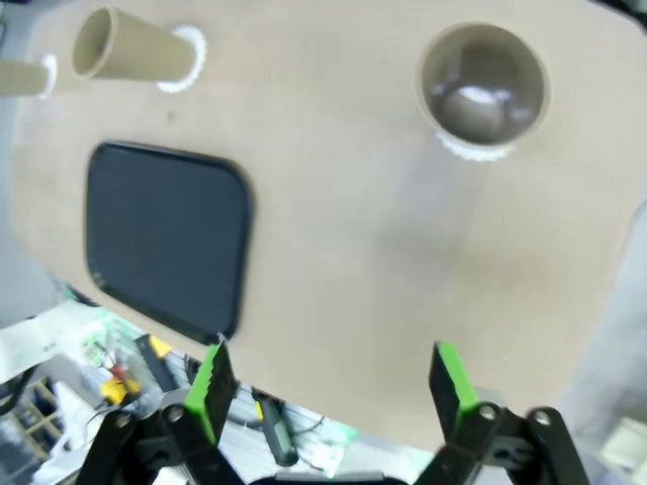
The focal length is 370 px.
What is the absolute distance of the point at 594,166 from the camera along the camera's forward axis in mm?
299

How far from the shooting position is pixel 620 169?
0.288 metres

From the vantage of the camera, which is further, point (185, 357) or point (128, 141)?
point (185, 357)

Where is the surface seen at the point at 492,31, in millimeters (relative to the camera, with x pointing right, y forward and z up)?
(104, 187, 139)

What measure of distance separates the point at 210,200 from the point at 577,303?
0.456 metres

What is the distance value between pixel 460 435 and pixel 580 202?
1.105 ft

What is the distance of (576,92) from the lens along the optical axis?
0.288 metres

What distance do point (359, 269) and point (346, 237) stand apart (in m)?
0.038

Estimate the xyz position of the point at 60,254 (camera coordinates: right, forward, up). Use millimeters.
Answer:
(-556, 618, -4)

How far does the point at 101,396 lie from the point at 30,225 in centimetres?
58.4

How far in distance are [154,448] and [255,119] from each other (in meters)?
0.393

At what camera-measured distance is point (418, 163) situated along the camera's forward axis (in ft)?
1.194

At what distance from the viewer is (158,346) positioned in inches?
29.27

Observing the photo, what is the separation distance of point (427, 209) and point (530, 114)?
16.6 cm

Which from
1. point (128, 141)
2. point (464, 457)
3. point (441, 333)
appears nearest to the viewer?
point (464, 457)

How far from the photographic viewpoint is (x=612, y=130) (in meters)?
0.283

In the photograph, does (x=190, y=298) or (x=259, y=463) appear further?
(x=259, y=463)

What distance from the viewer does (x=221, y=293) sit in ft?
1.573

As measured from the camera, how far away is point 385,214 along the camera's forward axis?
388 millimetres

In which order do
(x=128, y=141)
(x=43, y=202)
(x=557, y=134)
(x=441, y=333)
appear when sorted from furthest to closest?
(x=43, y=202), (x=128, y=141), (x=441, y=333), (x=557, y=134)

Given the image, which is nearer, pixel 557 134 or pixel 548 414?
pixel 548 414

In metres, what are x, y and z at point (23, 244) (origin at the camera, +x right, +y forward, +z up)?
(-0.759, 0.688, 0.020)

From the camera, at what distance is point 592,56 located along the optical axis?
27.0cm
